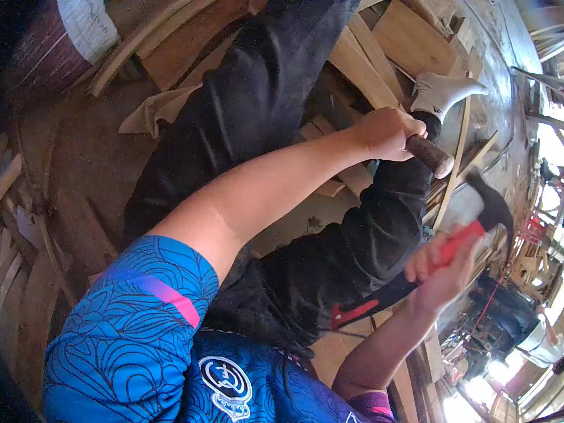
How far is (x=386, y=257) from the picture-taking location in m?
0.371

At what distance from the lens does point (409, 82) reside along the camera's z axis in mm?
462

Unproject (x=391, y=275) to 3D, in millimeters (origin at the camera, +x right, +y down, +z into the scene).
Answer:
(203, 120, 359)

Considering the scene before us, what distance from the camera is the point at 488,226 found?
163 millimetres

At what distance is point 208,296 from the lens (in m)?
0.167

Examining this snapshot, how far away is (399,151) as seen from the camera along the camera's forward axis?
27.7 cm

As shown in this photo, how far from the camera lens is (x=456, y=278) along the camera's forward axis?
181 millimetres

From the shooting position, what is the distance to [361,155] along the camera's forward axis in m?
0.293

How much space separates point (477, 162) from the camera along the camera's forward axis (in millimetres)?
708

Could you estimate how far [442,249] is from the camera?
0.685ft
